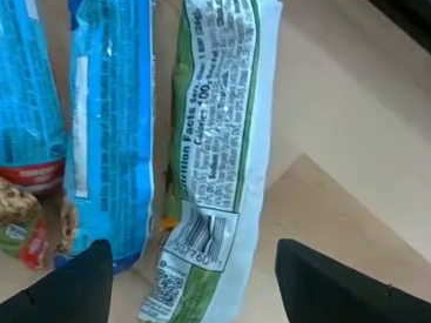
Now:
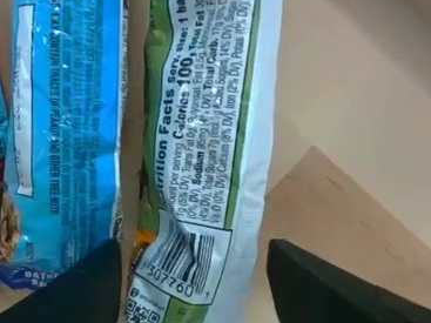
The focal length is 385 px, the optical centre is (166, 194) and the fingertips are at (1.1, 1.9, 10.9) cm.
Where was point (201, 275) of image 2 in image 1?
[215, 247]
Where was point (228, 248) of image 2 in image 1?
[236, 227]
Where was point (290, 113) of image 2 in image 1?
[284, 127]
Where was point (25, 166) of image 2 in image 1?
[81, 175]
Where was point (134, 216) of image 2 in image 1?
[160, 208]
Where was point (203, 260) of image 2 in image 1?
[217, 236]
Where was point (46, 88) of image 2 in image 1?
[98, 116]
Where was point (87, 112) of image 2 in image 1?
[128, 132]
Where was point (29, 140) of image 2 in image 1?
[85, 155]
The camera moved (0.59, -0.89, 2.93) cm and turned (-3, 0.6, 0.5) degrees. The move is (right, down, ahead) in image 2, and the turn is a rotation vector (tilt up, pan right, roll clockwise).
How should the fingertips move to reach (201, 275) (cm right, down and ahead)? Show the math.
In image 1: (215, 247)
Lens distortion: small
With the camera's turn undone = (215, 247) rotated by (3, -0.6, -0.5) degrees = (211, 226)
Parallax in y = 226 - 275 = -49 px
Pixels from centre = 226 - 194 = 32 px
Depth = (focal length * move down - pixels from centre * move ahead) / parallax = (385 * (-0.89) - 32 * 2.93) / (-49) = (-342.65 - 93.76) / (-49) = -436.41 / (-49) = 8.9 cm
Right of the camera = (x - centre x) * depth / focal length = (201 - 166) * 8.9 / 385 = 0.8 cm
Down from the camera = (y - centre y) * depth / focal length = (275 - 194) * 8.9 / 385 = 1.9 cm
Offset = (right, down, depth) - fingertips = (0.8, 1.9, 8.9) - (1.1, 1.9, 10.9) = (-0.3, 0.0, -2.0) cm
Between the fingers? yes
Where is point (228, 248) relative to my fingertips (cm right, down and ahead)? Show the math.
In image 1: (236, 227)
Lens distortion: small
With the camera's turn undone = (236, 227) rotated by (3, -0.6, -0.5) degrees = (232, 206)
Parallax in y = 206 - 248 = -42 px
Pixels from centre = 206 - 194 = 12 px
Depth = (focal length * move down - pixels from centre * move ahead) / parallax = (385 * (-0.89) - 12 * 2.93) / (-42) = (-342.65 - 35.16) / (-42) = -377.81 / (-42) = 9.0 cm
Right of the camera = (x - centre x) * depth / focal length = (228 - 166) * 9.0 / 385 = 1.4 cm
Down from the camera = (y - centre y) * depth / focal length = (248 - 194) * 9.0 / 385 = 1.3 cm
Offset = (right, down, depth) - fingertips = (1.4, 1.3, 9.0) - (1.1, 1.9, 10.9) = (0.3, -0.6, -1.9) cm
Between the fingers? maybe
